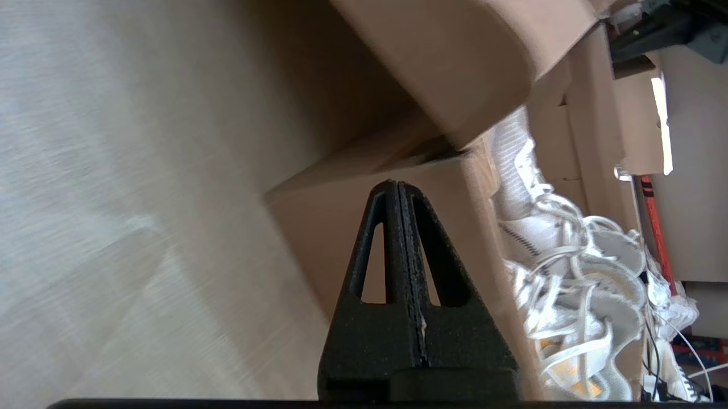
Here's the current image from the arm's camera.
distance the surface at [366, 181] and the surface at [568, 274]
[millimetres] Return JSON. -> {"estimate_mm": 202}
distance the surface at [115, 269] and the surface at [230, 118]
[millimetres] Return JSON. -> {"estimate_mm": 97}
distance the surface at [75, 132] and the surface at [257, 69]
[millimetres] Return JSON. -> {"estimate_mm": 102}
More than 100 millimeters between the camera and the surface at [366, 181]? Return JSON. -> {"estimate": true}
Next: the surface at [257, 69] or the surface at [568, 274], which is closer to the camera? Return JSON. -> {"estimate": "surface at [257, 69]"}
